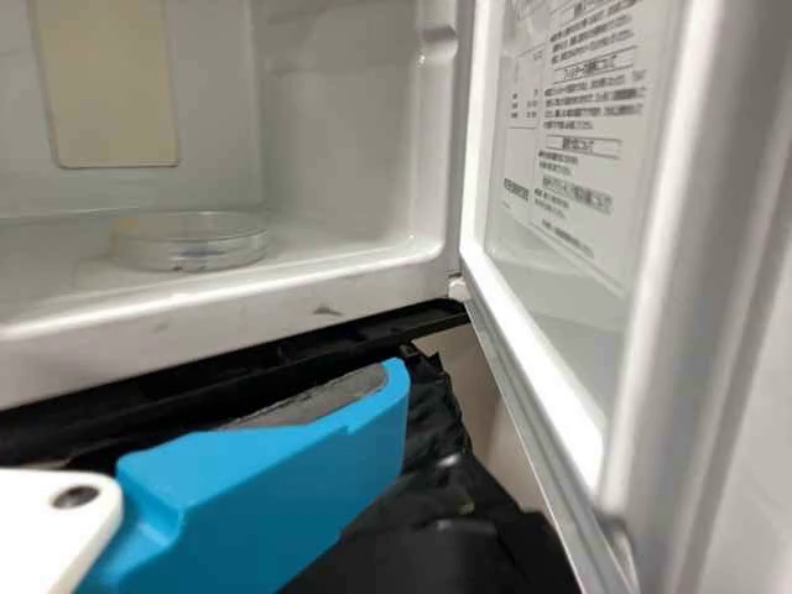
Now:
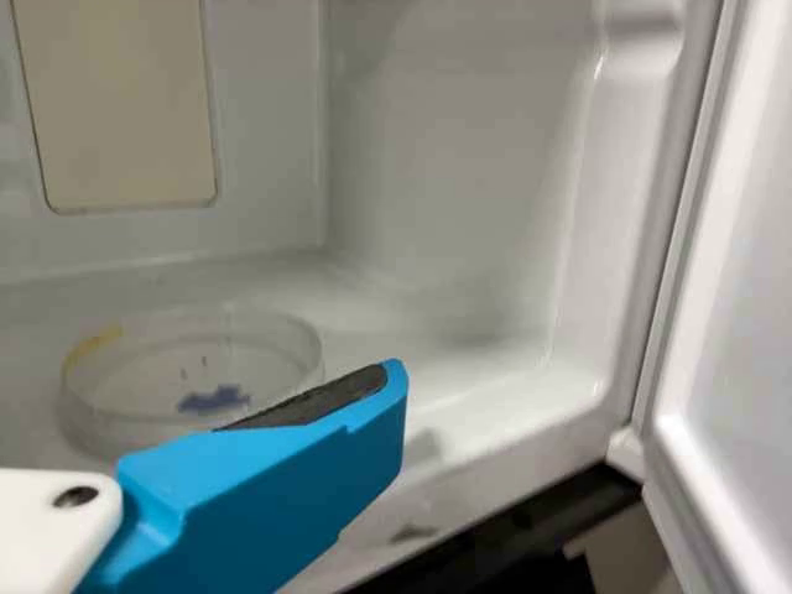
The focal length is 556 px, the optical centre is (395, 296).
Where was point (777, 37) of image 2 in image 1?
[490, 34]
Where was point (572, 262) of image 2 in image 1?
[419, 176]
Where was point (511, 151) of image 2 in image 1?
[381, 112]
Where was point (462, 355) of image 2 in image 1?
[358, 242]
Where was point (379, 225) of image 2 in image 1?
[302, 177]
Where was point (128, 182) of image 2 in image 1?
[115, 148]
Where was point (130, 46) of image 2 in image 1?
[118, 50]
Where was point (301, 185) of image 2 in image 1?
[242, 153]
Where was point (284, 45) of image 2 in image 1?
[226, 51]
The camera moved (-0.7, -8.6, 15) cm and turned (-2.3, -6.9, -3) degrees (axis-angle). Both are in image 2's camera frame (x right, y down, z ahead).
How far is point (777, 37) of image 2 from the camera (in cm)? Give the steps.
Match in image 1: (490, 34)
Lens distortion: small
Without the rotation = (490, 34) rotated by (2.3, 6.9, 3) degrees = (578, 5)
Shift in x = 578 - 777 = -199 px
Pixels from centre = 578 - 395 = 183 px
Depth = (focal length * move right - pixels from centre * move ahead) / shift = (556 * (-0.7) - 183 * 15) / (-199) = (-389.2 - 2745) / (-199) = -3134.2 / (-199) = 15.7 cm
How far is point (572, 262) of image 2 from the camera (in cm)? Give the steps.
Match in image 1: (419, 176)
Lens distortion: small
Without the rotation = (419, 176) rotated by (2.3, 6.9, 3) degrees = (494, 154)
Shift in y = 154 - 262 = -108 px
Pixels from centre = 154 - 296 = -142 px
Depth = (focal length * move down - pixels from centre * move ahead) / shift = (556 * (-8.6) - (-142) * 15) / (-108) = (-4781.6 - (-2130)) / (-108) = -2651.6 / (-108) = 24.6 cm
